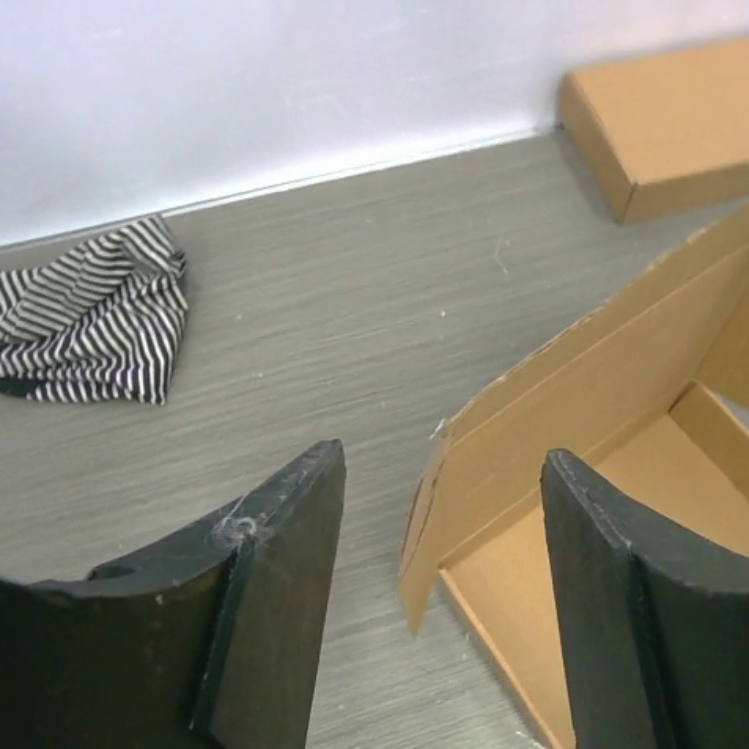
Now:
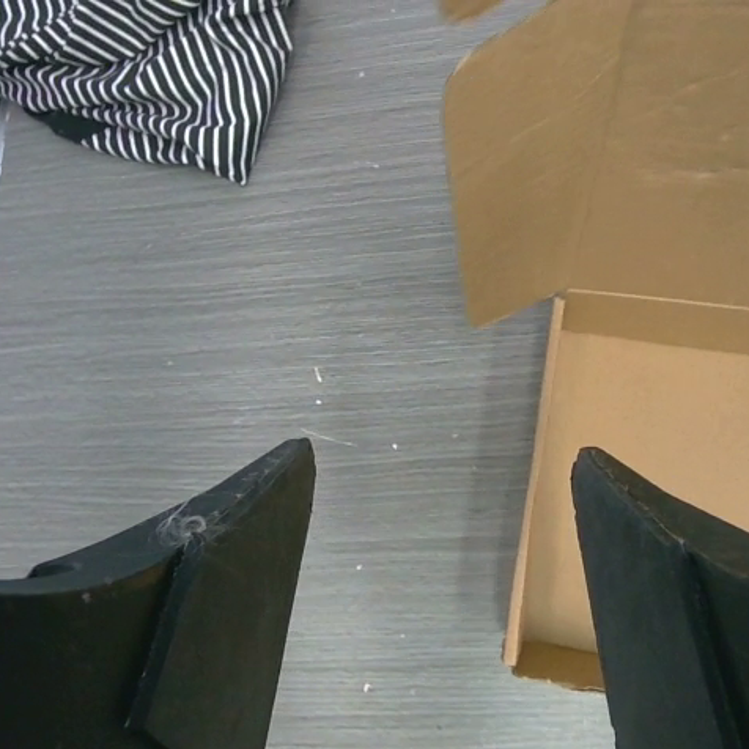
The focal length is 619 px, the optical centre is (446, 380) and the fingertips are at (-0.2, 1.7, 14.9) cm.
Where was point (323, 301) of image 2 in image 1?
[237, 475]
